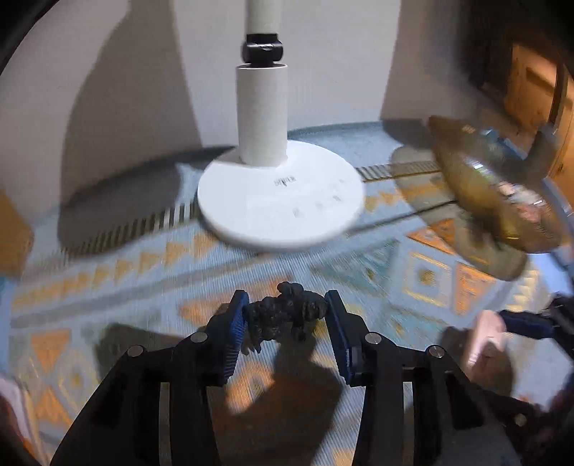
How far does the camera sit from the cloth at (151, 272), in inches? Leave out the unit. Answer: 5.9
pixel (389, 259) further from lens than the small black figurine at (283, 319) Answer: Yes.
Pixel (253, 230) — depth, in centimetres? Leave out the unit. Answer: 15.9
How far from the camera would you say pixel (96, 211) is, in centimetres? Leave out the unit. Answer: 19.1
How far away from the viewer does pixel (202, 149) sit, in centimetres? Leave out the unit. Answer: 24.8
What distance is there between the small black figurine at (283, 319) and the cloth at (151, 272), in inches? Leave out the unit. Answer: 4.5
